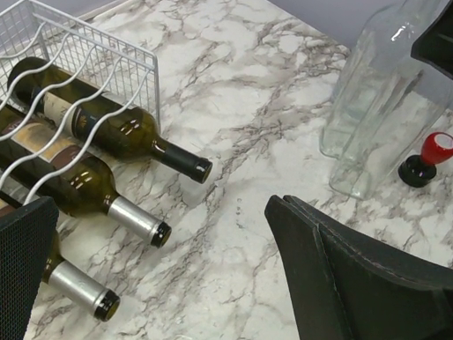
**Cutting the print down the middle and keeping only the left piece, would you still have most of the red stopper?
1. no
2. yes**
1

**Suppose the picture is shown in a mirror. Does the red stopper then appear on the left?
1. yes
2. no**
1

